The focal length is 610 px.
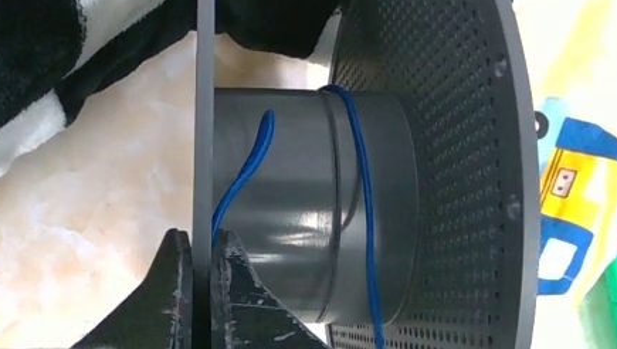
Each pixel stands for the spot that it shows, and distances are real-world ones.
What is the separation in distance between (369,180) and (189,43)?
16.1 cm

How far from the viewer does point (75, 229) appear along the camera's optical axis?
27.9 centimetres

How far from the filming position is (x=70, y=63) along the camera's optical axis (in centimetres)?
16.1

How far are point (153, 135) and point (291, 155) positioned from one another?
5.41 inches

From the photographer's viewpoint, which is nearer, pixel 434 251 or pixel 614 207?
pixel 434 251

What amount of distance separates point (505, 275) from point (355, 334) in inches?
3.01

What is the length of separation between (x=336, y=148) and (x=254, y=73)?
0.149 metres

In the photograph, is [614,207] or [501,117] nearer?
[501,117]

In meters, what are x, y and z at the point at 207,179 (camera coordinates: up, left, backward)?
(-0.001, 0.020, -0.122)

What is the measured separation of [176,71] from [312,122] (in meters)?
0.138

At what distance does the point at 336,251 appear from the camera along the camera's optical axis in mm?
181

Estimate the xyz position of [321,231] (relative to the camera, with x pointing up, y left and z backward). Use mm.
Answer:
(-16, -3, -180)

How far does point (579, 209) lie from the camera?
361 millimetres

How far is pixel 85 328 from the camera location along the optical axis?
0.281 m

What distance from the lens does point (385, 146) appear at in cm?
18.7

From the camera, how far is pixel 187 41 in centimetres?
30.6

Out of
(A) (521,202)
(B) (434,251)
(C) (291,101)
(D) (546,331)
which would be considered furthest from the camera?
(D) (546,331)

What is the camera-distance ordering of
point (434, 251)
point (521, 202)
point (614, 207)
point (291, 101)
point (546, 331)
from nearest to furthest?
point (521, 202), point (434, 251), point (291, 101), point (614, 207), point (546, 331)

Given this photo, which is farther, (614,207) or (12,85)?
(614,207)

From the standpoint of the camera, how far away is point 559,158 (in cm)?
37.3

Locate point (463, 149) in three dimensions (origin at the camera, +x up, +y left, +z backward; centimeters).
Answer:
(0.6, -3.7, -15.9)

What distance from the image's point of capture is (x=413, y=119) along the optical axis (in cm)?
18.6

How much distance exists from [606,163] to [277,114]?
247 mm
